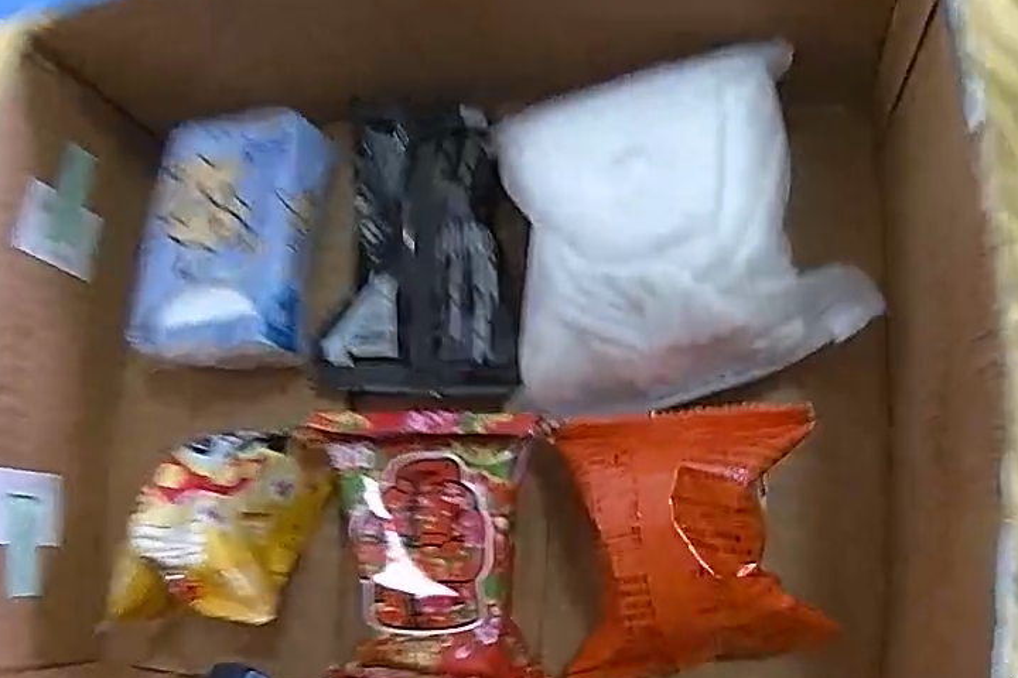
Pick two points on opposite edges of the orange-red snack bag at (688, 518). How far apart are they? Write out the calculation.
Actual size ≈ 7.9 cm
Endpoints: (679, 412), (701, 662)
Size in the image = √((701 - 679)² + (662 - 412)²) = 251 px
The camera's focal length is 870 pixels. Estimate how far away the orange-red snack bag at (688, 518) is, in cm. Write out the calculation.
Depth = focal length · actual size / size in the image = 870 · 7.9 / 251 = 27.4 cm
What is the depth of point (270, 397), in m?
0.327
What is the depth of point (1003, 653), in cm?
18.2
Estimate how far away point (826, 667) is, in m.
0.288
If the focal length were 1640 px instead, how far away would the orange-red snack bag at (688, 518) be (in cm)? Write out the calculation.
Depth = focal length · actual size / size in the image = 1640 · 7.9 / 251 = 51.6 cm
